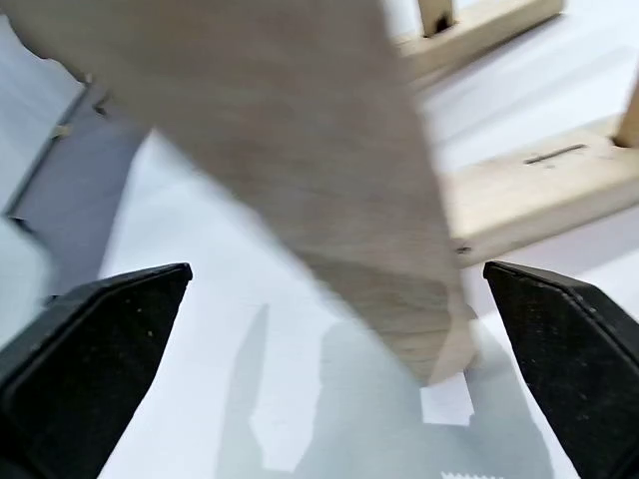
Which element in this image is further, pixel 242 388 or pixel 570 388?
pixel 242 388

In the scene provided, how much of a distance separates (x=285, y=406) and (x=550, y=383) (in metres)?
0.103

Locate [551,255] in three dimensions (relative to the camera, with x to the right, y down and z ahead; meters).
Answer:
(0.093, 0.000, 0.128)

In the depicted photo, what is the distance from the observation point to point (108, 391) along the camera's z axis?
0.064 m

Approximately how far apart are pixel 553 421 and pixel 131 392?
0.322ft

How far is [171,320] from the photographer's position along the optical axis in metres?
0.088

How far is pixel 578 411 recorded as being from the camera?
6.3cm

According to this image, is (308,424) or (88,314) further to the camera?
(308,424)

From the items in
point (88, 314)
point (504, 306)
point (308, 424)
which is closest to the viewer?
point (88, 314)

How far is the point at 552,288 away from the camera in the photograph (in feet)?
0.227

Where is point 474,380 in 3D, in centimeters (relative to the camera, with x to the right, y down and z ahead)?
(5.3, 4.6, 11.1)

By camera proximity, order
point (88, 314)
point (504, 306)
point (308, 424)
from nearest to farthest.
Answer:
point (88, 314)
point (504, 306)
point (308, 424)

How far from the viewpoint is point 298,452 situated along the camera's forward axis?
0.122m

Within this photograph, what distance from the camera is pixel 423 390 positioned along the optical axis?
0.116 metres

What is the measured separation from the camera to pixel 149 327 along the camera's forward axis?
0.078m

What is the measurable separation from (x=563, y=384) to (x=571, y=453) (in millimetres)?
14

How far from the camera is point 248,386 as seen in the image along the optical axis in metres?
0.146

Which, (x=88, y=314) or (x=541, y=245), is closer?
(x=88, y=314)

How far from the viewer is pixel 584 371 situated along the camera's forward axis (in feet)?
0.201

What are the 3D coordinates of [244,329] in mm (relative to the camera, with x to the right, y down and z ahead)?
(-46, 41, 164)

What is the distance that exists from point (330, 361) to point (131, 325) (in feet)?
0.287

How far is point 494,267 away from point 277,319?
0.109m
